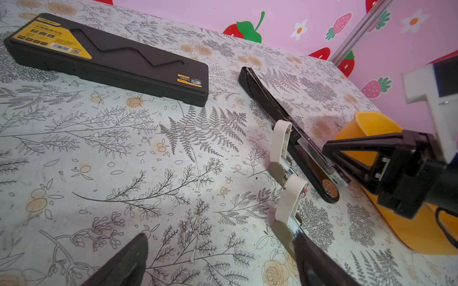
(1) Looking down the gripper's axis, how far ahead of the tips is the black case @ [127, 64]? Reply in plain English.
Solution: The forward offset of the black case @ [127, 64] from the gripper's fingertips along the approach axis is 19.8 cm.
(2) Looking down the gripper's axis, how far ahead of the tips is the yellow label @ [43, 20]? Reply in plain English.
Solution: The forward offset of the yellow label @ [43, 20] from the gripper's fingertips along the approach axis is 21.4 cm.
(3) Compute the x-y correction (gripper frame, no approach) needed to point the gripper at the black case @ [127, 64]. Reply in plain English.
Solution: The in-plane displacement from the gripper axis to the black case @ [127, 64] amounts to 13.3 cm to the left and 8.7 cm up.
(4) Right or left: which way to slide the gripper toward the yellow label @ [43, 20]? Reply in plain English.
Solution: Relative to the end effector, the yellow label @ [43, 20] falls on the left.
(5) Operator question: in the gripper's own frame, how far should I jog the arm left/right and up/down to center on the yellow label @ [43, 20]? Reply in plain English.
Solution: Aligning the claw with the yellow label @ [43, 20] in gripper coordinates takes 24.3 cm to the left and 13.9 cm up.
